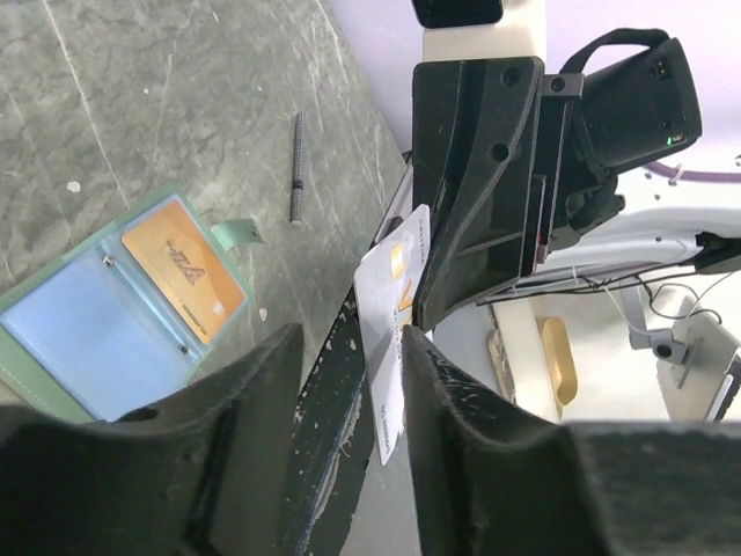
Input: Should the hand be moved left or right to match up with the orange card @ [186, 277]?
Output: Left.
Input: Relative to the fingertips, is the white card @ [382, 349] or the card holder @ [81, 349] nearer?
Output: The white card.
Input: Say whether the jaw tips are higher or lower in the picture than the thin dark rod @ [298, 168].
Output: Lower.
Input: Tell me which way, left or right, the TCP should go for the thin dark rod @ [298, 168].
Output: Left.
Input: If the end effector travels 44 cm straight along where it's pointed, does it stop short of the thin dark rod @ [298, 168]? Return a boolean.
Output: False
